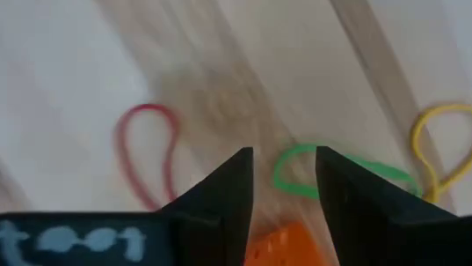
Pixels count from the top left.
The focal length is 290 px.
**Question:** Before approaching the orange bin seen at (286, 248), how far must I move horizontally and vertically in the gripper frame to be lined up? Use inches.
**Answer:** right by 0.1 inches and down by 2.2 inches

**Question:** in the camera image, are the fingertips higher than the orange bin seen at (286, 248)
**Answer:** yes

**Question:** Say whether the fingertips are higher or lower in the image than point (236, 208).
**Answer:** higher

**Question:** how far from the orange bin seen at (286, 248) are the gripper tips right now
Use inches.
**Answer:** 2.3 inches

